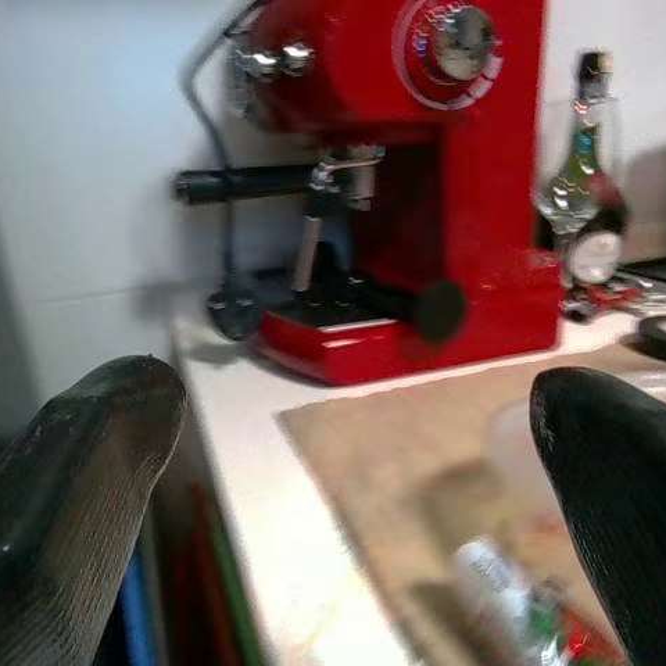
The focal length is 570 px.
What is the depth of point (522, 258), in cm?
45.9
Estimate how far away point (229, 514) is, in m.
0.305
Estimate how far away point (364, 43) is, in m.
0.367
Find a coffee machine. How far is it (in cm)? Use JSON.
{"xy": [411, 93], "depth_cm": 38.5}
